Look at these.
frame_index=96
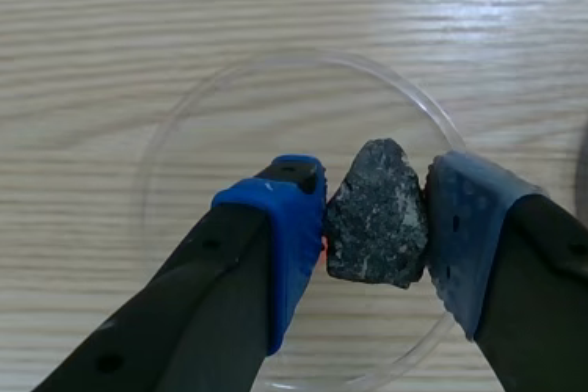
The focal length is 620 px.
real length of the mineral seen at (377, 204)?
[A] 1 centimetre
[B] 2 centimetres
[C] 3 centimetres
C
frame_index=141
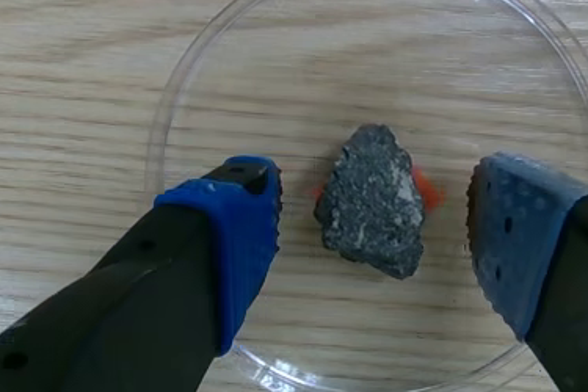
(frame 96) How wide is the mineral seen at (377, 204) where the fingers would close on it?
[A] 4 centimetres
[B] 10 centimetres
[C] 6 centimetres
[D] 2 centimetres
D
